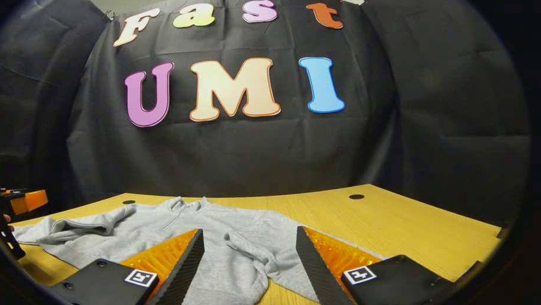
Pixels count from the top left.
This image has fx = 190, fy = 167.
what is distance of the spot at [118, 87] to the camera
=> approx. 66.2 cm
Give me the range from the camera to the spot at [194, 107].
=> approx. 70.4 cm
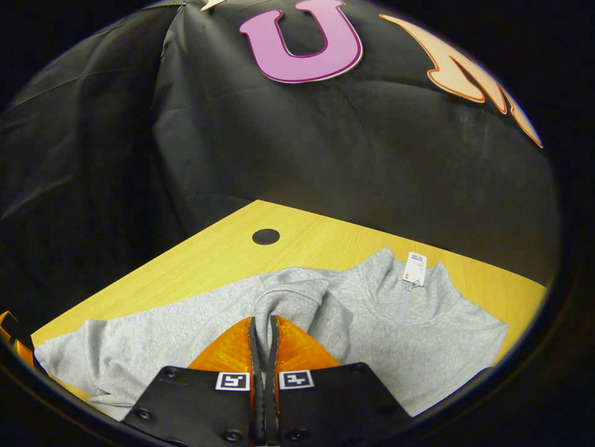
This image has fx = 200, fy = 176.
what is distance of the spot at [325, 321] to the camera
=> approx. 18.5 cm
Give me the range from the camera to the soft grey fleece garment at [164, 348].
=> approx. 14.9 cm
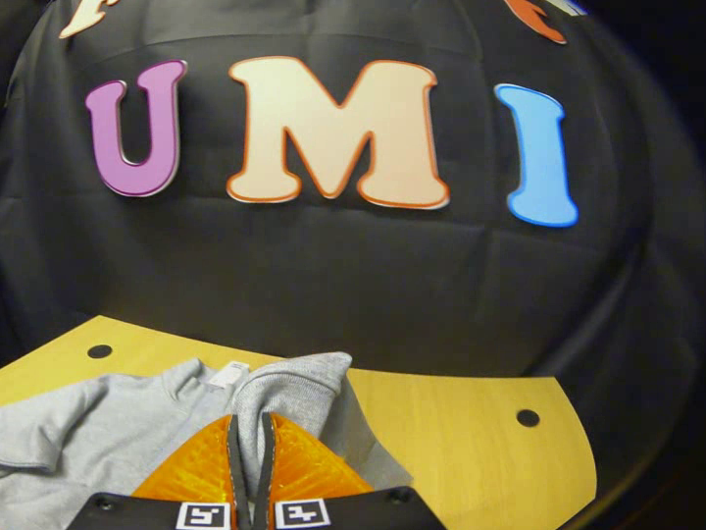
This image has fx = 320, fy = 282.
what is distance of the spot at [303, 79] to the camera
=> approx. 44.6 cm
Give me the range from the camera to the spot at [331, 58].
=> approx. 43.9 cm
